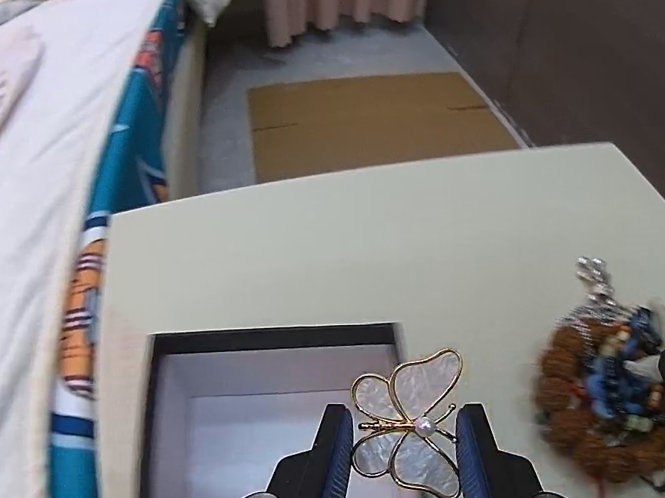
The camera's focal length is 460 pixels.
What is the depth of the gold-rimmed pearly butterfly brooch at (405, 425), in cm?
14.1
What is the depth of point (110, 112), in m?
0.370
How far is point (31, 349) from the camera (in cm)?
21.1
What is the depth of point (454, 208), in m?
0.319
